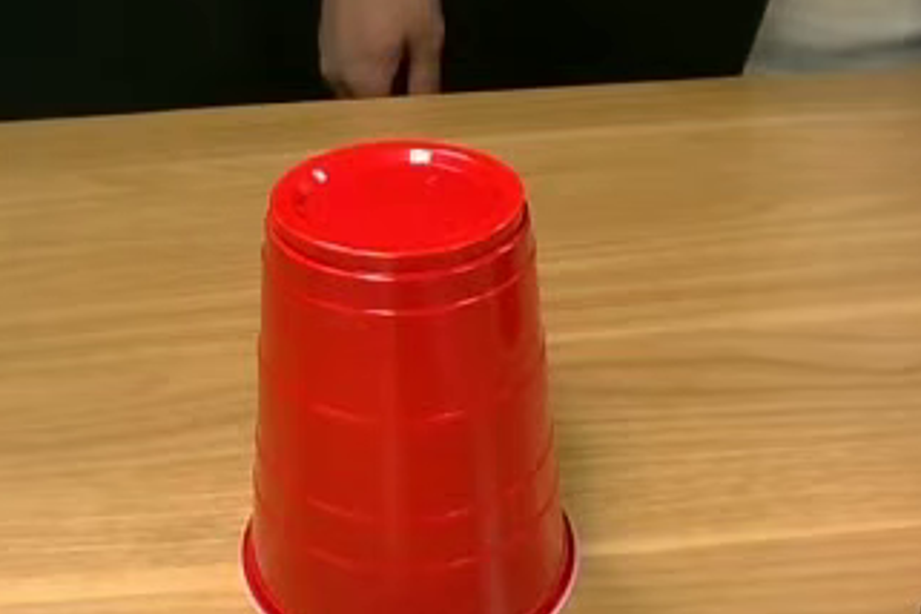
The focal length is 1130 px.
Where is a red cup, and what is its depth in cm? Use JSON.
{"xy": [405, 543], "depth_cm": 24.9}
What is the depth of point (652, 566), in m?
0.314
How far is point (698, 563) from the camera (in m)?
0.314
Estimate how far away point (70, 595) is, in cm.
31.4
